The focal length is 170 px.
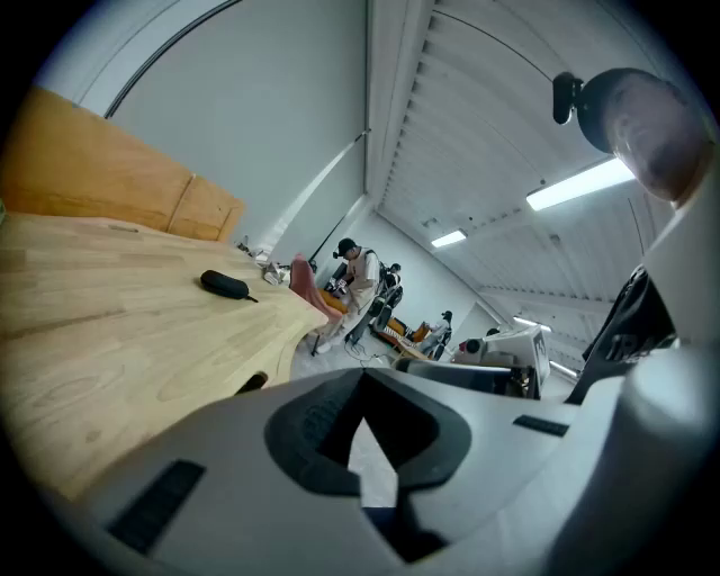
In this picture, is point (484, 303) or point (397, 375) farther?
point (484, 303)

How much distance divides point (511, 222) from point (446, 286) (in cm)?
266.4

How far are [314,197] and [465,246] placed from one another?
3035mm

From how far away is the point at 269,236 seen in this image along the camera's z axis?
1685 mm

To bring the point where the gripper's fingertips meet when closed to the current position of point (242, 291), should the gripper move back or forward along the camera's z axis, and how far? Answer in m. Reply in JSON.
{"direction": "forward", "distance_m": 0.389}

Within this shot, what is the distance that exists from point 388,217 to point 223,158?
386.3 cm

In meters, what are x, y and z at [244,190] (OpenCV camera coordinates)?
(-0.846, -0.686, 1.008)

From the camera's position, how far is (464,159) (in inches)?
62.61

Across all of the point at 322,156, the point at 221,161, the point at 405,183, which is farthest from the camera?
the point at 405,183

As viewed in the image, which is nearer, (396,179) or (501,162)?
(501,162)

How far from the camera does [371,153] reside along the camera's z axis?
2.21 metres

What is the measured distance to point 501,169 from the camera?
134.8 centimetres

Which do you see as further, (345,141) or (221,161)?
(345,141)

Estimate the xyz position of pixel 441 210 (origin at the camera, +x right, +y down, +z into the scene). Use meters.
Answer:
(1.472, -1.342, 2.786)

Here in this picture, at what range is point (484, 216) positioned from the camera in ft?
7.16

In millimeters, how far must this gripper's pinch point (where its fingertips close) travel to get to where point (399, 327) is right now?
3919

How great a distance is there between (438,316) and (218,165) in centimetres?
484.1

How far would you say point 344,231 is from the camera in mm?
3584

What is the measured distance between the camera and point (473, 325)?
4344 millimetres

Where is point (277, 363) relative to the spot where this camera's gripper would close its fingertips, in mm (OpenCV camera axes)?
(-221, 150, 276)

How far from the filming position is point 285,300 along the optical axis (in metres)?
0.76

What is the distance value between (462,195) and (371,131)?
1567 millimetres

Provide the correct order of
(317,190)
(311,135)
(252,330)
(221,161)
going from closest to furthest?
(252,330) < (221,161) < (311,135) < (317,190)

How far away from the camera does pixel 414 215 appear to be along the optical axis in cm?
356.4

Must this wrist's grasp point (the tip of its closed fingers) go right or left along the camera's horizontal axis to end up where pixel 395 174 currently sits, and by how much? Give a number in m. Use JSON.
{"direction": "right", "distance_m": 0.619}

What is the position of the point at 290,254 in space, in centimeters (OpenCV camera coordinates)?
(-104.4, -44.5, 241.9)

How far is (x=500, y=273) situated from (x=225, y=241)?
14.319ft
